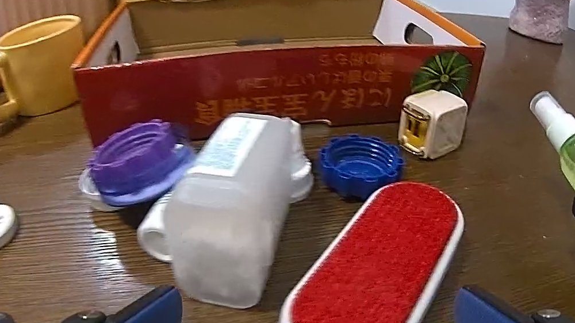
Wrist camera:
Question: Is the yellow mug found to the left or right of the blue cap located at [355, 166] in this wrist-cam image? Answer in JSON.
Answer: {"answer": "left"}

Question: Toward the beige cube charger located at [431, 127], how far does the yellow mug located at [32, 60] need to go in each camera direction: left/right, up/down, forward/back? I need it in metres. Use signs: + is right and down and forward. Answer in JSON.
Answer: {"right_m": 0.344, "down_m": 0.074, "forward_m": -0.025}

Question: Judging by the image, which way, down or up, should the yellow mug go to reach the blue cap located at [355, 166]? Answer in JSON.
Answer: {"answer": "down"}

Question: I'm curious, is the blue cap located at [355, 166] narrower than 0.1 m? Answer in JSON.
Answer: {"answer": true}

